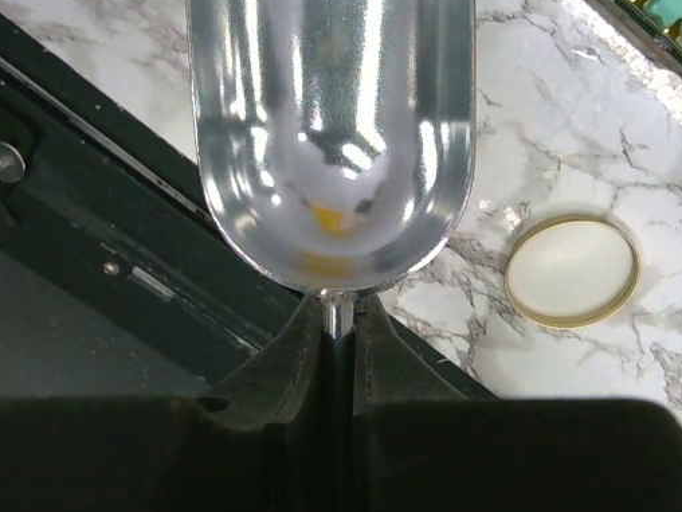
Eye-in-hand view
Seen from the camera, pixel 465,359 lies at a depth of 16 inches.
Pixel 463,120 appears at a camera distance of 5 inches.
Relative to the camera, pixel 584,79 sits at a depth of 11 inches.
Looking through the camera, pixel 312,303 is about 5 inches away.
In camera coordinates, pixel 267,397 has a depth of 3 inches.
distance from pixel 305,182 to pixel 267,397 is roughly 2 inches
Pixel 305,182 appears at a camera distance of 5 inches.
The direct distance between pixel 463,120 and pixel 584,79 works out to 8 inches.
